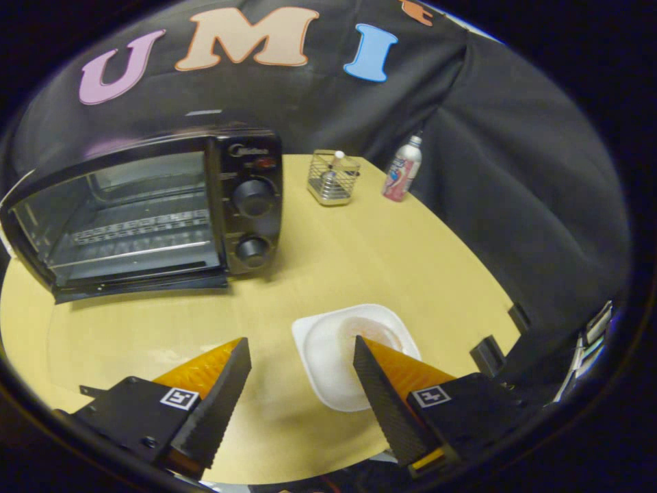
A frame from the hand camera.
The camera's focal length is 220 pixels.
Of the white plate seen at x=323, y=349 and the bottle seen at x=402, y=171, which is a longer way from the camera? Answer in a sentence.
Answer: Comparing how far the white plate seen at x=323, y=349 and the bottle seen at x=402, y=171 are from the camera, the farther is the bottle.
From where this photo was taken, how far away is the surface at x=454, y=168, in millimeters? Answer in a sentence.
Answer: Relative to the camera, the surface at x=454, y=168 sits at a depth of 718 mm.
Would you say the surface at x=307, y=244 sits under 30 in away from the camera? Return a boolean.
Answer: true
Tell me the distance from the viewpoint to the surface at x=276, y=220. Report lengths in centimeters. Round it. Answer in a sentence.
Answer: Looking through the camera, the surface at x=276, y=220 is about 22 cm away.
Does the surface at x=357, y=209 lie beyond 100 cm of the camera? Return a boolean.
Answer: false
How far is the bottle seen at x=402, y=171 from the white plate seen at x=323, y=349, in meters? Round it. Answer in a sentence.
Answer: The bottle seen at x=402, y=171 and the white plate seen at x=323, y=349 are 0.49 m apart.
